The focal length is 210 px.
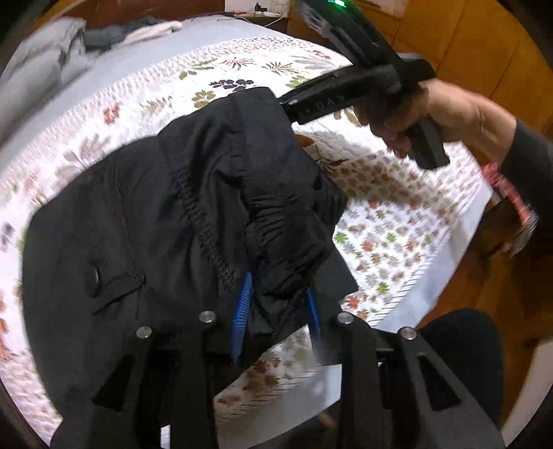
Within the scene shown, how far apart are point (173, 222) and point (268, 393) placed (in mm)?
163

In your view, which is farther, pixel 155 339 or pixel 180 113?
pixel 180 113

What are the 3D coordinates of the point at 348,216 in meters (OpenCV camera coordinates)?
(0.077, -0.012, 0.222)

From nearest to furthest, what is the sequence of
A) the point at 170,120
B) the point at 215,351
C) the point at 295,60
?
the point at 215,351, the point at 170,120, the point at 295,60

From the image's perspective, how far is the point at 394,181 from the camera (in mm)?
255

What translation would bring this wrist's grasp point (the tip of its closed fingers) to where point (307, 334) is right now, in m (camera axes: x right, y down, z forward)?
(0.026, 0.058, 0.038)

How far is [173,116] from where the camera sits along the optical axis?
0.936ft

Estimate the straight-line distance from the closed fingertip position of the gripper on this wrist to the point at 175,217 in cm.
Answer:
8.6

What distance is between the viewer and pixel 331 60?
1.517ft

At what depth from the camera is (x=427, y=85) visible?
125 mm

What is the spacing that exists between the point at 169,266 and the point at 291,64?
0.519 metres

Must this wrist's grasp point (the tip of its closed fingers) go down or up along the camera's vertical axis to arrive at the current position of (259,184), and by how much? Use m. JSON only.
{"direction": "up", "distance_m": 0.062}

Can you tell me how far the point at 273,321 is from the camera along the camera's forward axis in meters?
0.114

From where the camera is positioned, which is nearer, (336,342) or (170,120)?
(336,342)

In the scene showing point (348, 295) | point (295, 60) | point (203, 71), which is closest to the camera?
point (348, 295)

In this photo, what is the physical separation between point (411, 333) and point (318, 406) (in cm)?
15.3

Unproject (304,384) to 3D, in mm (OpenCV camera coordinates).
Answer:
(24, 141, 152)

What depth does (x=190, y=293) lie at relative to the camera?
133 mm

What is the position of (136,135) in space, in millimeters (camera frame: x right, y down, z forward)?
(-236, -153, 272)

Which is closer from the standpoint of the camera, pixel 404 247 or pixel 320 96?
pixel 320 96

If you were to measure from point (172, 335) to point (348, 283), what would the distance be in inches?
6.13

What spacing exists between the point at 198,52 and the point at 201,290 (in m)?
0.689

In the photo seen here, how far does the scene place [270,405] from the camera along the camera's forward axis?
5.49 inches

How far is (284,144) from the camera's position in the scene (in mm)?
138

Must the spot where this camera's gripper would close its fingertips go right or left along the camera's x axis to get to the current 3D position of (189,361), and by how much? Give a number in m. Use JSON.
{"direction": "left", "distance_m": 0.028}

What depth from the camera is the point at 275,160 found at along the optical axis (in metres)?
0.138

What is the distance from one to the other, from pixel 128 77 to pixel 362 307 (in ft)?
2.573
